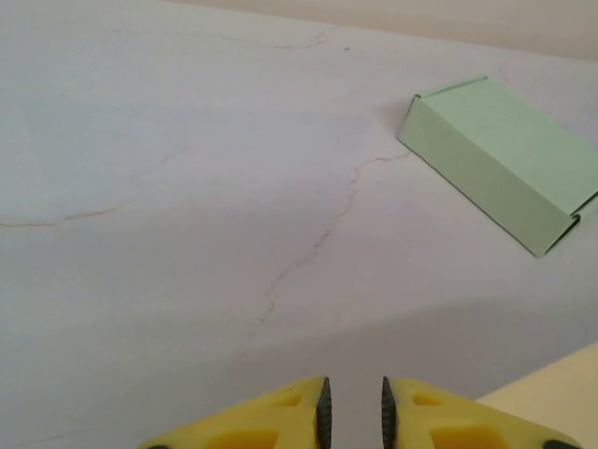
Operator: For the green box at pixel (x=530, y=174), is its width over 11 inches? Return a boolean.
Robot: false
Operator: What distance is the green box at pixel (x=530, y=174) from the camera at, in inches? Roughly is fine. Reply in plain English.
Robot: 12 inches.
